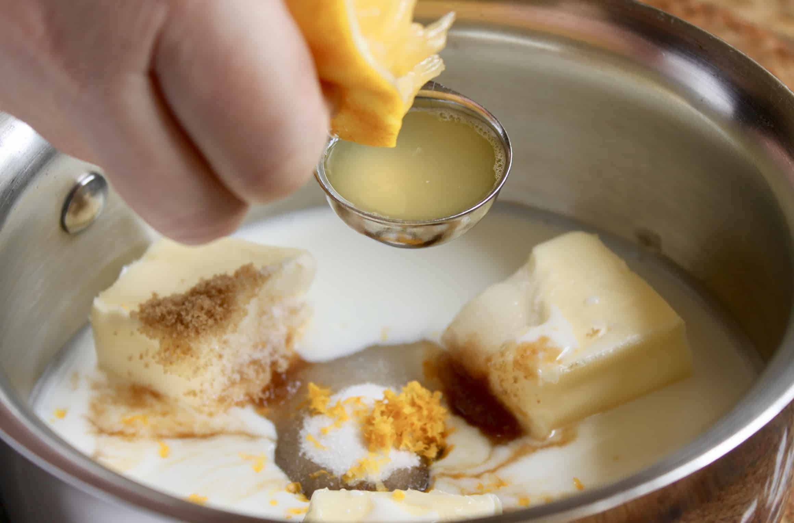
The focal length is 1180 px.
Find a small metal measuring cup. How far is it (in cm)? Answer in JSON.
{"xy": [422, 226], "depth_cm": 24.2}
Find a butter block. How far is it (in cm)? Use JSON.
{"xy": [569, 336], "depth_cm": 26.3}
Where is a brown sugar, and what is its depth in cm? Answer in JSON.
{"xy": [197, 311], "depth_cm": 26.9}
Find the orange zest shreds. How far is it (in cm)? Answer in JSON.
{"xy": [407, 421], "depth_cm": 26.4}
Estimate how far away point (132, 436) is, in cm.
26.7
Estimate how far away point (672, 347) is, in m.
0.268
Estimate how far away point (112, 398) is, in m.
0.276
